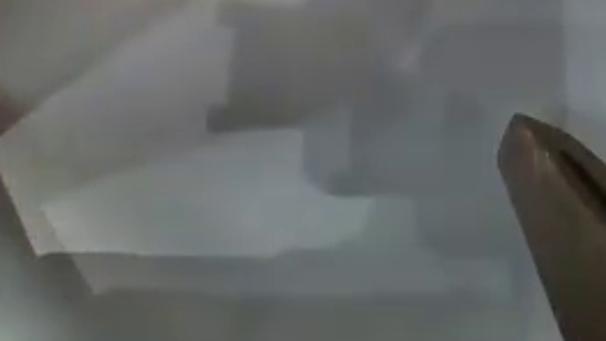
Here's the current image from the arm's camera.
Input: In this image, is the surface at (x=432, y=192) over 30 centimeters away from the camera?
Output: no
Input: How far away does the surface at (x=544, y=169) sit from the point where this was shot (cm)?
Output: I'd estimate 12.0 centimeters.
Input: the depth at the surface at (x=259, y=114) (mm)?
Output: Looks like 147 millimeters.
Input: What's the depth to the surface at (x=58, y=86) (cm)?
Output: Approximately 13.8 centimeters.
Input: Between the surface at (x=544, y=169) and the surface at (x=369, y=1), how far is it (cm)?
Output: Roughly 5.4 centimeters.
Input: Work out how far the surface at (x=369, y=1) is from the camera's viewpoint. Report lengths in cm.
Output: It's about 15.6 centimeters away.
